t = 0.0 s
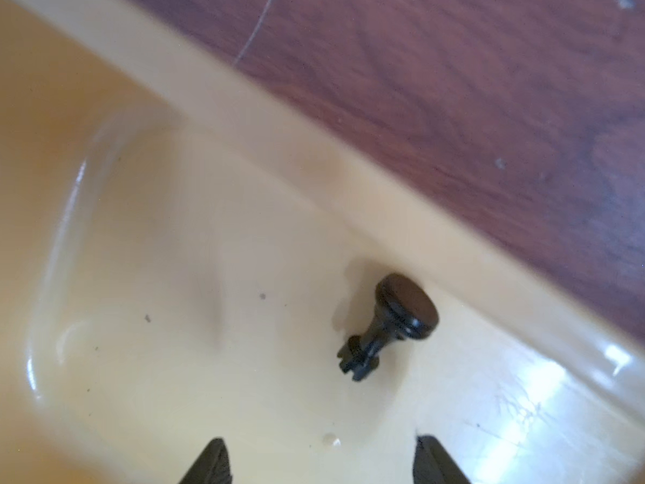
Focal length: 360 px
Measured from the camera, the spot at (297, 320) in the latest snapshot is 112 millimetres away.
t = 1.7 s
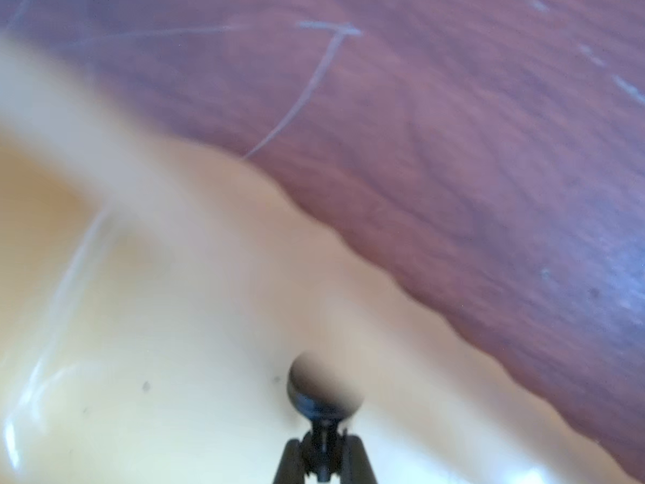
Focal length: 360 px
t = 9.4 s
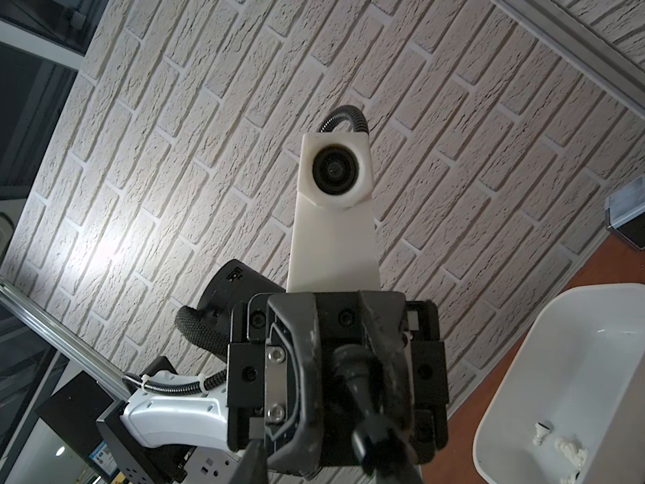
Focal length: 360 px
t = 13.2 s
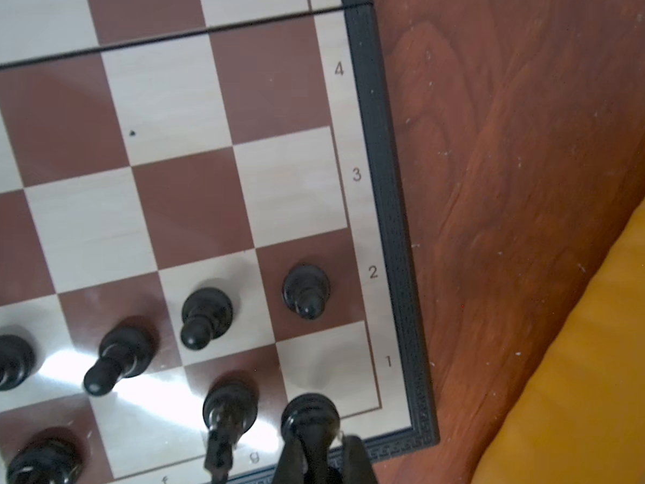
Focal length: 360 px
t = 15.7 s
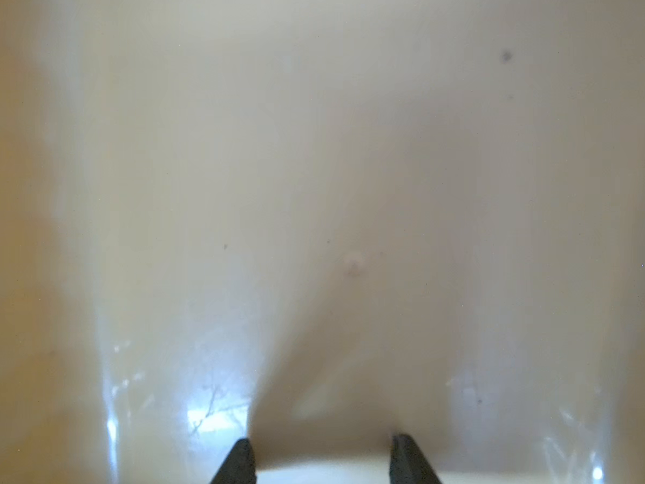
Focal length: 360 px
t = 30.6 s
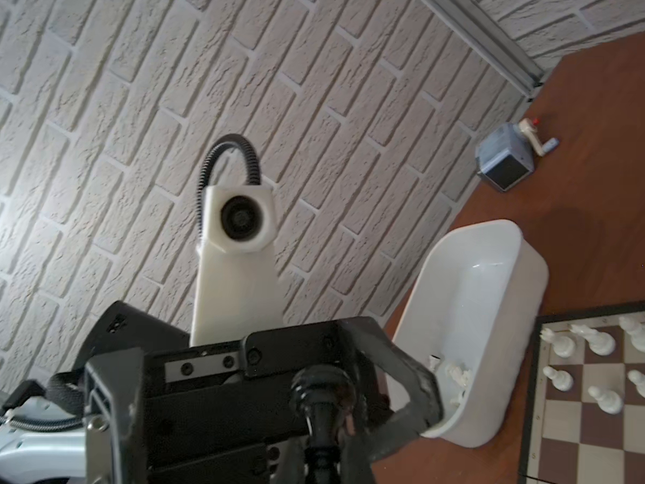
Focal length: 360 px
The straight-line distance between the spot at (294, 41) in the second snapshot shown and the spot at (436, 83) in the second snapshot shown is 34 millimetres.
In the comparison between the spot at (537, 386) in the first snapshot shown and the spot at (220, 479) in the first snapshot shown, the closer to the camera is the spot at (220, 479) in the first snapshot shown.
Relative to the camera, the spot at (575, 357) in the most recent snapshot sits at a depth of 323 millimetres.
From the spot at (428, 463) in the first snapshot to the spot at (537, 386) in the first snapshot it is 40 millimetres.
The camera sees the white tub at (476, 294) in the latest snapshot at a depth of 501 millimetres.
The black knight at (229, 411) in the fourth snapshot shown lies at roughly 112 millimetres from the camera.
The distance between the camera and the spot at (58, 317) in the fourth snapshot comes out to 114 millimetres.
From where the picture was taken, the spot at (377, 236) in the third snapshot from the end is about 124 millimetres away.
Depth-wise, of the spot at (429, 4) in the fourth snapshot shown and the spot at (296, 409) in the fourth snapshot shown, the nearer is the spot at (296, 409) in the fourth snapshot shown.
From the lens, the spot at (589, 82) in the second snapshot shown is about 78 millimetres away.
